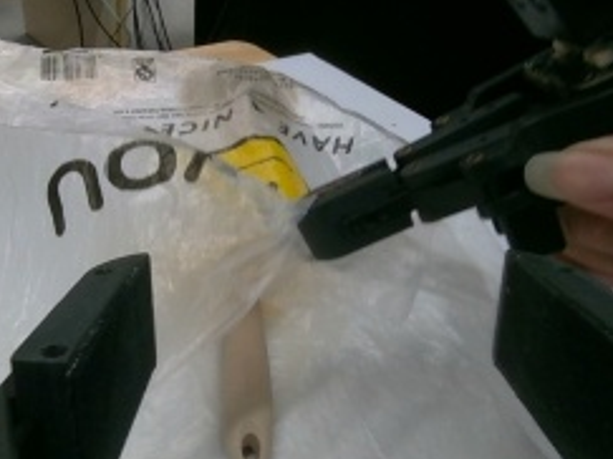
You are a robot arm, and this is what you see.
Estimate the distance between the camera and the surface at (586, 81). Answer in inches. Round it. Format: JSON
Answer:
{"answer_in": 7}
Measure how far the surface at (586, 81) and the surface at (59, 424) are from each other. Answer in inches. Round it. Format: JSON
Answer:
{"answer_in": 7}
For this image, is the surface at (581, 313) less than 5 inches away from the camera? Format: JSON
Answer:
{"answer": true}
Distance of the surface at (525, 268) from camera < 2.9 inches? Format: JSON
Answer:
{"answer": false}
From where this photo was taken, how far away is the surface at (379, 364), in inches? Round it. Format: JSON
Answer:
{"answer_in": 11}
